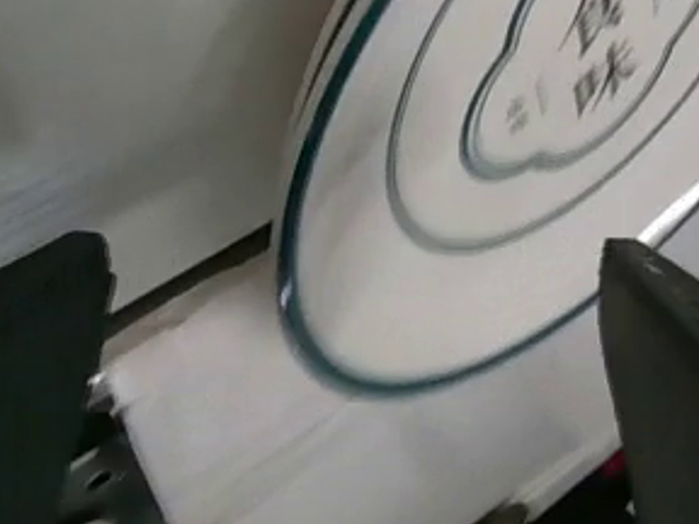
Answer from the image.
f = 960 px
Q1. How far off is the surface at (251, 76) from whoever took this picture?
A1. 165 millimeters

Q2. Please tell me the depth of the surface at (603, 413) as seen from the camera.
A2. 682 millimeters

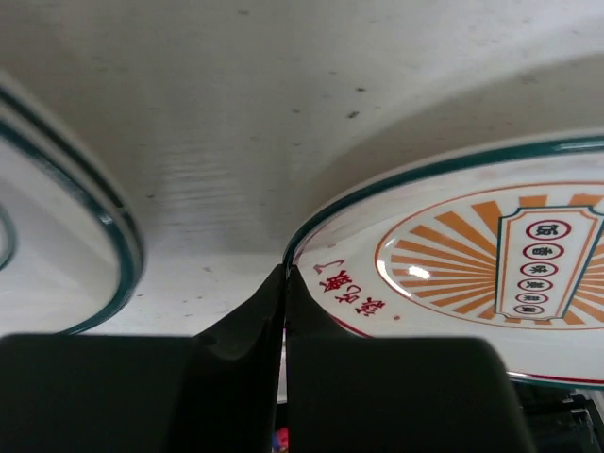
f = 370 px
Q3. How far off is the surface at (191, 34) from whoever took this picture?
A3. 69 millimeters

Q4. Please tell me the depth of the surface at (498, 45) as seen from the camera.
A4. 80 millimeters

